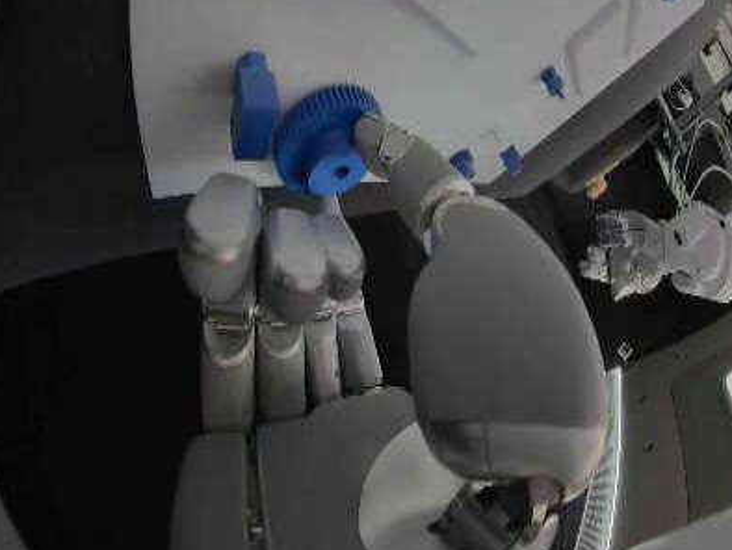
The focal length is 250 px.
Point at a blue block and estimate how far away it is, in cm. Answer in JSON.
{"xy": [255, 104], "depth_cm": 6.1}
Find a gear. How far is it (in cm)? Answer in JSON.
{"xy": [329, 140], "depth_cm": 10.8}
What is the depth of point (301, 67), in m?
0.09
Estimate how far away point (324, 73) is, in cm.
9.3
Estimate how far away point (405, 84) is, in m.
0.12
